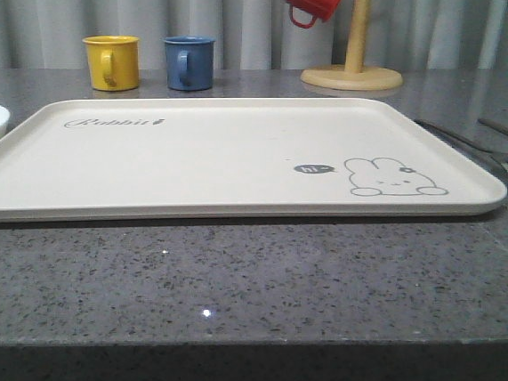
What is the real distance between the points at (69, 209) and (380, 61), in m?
0.688
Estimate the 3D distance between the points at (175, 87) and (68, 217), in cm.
38.5
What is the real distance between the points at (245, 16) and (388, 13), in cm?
25.9
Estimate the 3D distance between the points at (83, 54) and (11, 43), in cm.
15.8
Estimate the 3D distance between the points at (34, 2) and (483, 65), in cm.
81.4
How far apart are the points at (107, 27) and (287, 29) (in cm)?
33.5
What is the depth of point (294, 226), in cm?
27.4
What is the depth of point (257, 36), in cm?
75.1
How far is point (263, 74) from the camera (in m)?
0.777
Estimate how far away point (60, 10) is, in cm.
73.7
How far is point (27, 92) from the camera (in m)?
0.867
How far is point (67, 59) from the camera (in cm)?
77.0
